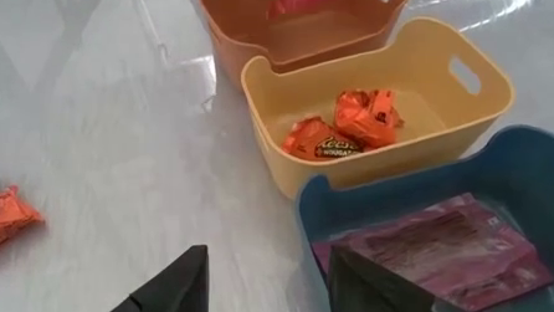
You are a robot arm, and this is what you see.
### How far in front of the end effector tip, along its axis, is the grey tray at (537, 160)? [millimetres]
About 124 millimetres.

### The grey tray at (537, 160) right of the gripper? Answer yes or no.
Yes.

